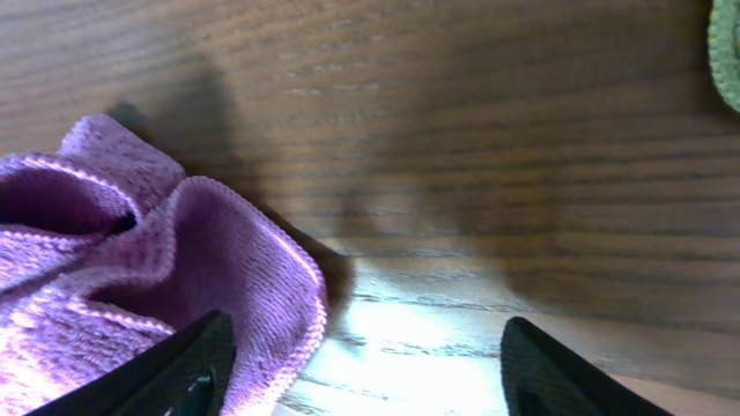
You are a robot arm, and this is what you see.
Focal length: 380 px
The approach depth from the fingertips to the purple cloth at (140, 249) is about 0.028 m.
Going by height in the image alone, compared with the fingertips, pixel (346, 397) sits lower.
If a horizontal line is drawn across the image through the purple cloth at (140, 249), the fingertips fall below it.
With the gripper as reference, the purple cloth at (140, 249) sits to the left.
